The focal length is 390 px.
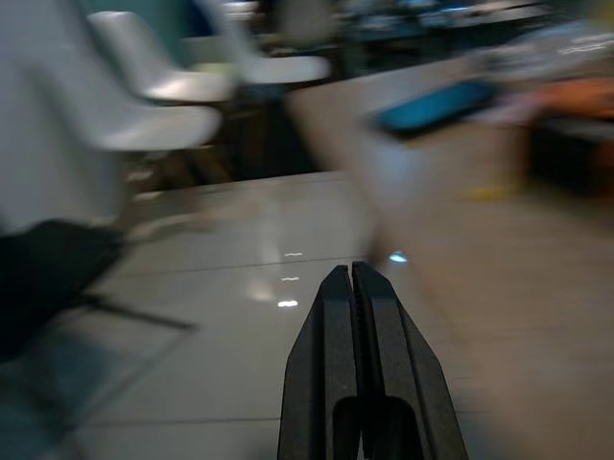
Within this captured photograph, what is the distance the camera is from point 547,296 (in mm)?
231

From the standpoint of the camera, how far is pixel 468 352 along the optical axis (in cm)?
21.2

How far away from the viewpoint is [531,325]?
0.715 feet

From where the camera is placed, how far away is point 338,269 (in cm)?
10.4

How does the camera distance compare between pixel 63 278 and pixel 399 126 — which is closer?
pixel 399 126

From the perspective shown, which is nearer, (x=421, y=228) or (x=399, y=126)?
(x=421, y=228)

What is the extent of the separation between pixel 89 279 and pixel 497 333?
0.826 meters

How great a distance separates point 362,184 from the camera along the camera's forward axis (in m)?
0.361

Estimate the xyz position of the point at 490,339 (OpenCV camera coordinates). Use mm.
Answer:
(99, 62, 216)

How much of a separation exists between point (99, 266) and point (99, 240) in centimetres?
7.7

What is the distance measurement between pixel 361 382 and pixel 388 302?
0.021m

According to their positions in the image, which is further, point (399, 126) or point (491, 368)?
point (399, 126)

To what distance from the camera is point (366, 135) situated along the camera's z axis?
43.7 cm

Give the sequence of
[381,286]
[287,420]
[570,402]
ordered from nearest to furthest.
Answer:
1. [287,420]
2. [381,286]
3. [570,402]

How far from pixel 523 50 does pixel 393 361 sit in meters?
0.631

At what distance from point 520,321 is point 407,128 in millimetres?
254

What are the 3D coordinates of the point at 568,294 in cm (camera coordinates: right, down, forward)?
(15.0, 4.0, 22.9)

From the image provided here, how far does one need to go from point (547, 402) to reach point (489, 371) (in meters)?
0.026

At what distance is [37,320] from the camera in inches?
30.58

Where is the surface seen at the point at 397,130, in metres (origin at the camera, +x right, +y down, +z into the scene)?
(0.096, -0.102, 0.426)

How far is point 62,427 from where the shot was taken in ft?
2.995

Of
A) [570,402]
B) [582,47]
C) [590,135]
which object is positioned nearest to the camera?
[570,402]

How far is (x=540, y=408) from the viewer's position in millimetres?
183
